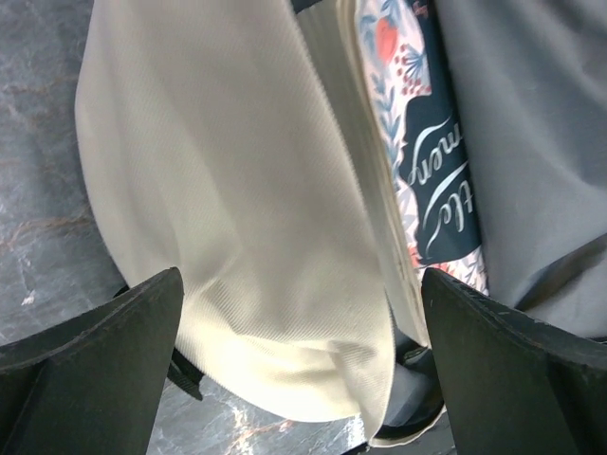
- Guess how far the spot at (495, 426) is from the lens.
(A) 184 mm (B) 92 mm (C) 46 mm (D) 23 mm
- (B) 92 mm
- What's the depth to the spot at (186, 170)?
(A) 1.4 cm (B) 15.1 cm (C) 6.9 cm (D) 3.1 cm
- (B) 15.1 cm
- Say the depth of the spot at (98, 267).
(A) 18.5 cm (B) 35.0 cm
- (A) 18.5 cm
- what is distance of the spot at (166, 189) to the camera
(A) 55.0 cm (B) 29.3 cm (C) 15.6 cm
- (C) 15.6 cm
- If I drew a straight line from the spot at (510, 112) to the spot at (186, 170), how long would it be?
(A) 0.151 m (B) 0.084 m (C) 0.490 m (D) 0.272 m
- (A) 0.151 m
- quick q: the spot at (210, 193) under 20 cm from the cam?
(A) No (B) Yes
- (B) Yes
